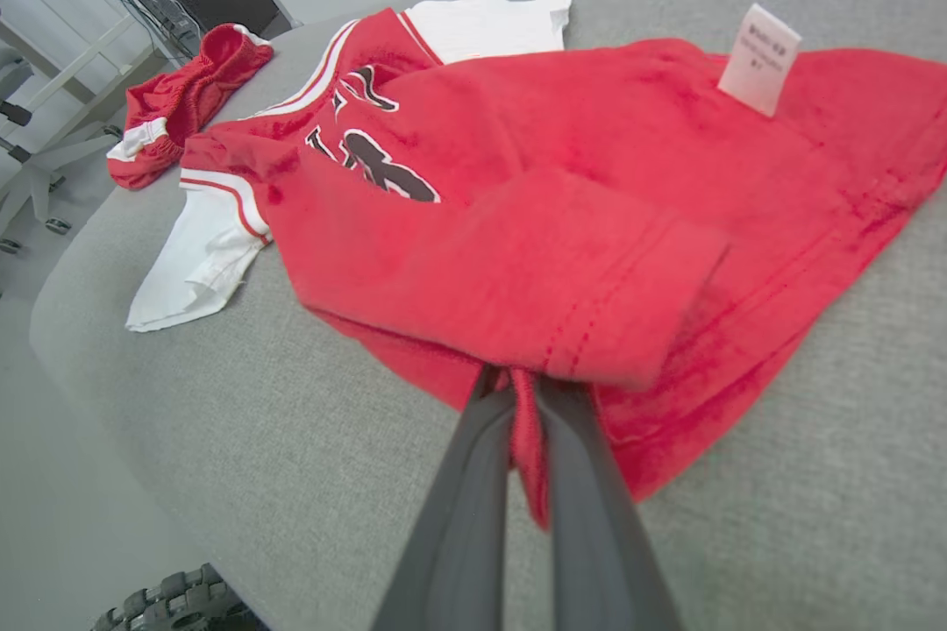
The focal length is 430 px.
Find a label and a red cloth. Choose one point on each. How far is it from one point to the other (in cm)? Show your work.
Label: at (764, 53), depth ~ 14.2 cm
Red cloth: at (182, 97), depth ~ 41.0 cm
Offset across the image ~ 44.1 cm
Depth offset = 41.0 - 14.2 = 26.8 cm
Total distance = sqrt(offset across the image**2 + depth offset**2) = sqrt(44.1**2 + 26.8**2) = 51.6 cm
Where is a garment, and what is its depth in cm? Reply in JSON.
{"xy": [541, 213], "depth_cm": 11.0}
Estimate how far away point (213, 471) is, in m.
0.203
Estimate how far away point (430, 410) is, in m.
0.170
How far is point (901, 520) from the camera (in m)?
0.107
